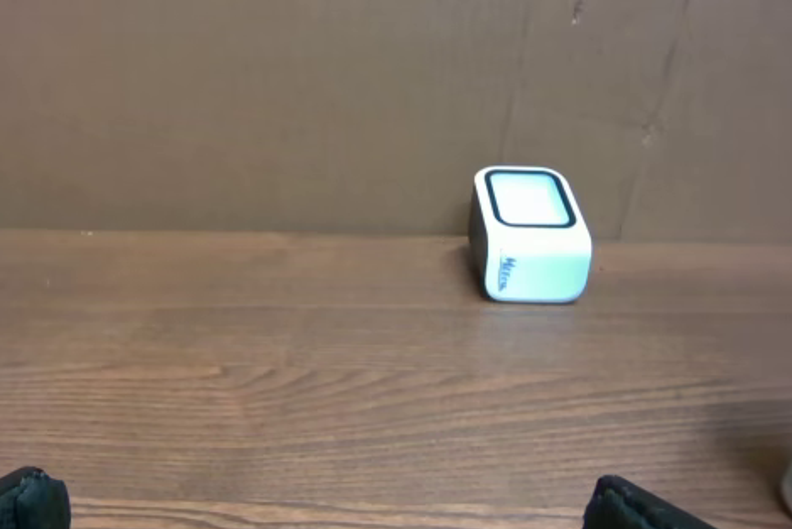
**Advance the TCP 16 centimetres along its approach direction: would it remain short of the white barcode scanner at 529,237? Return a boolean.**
true

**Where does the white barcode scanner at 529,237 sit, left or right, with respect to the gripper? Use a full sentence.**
The white barcode scanner at 529,237 is positioned to the gripper's right.

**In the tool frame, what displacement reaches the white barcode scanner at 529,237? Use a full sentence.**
The hand-frame displacement from the fingertips to the white barcode scanner at 529,237 is 18.1 centimetres to the right, 8.3 centimetres down and 37.9 centimetres forward.

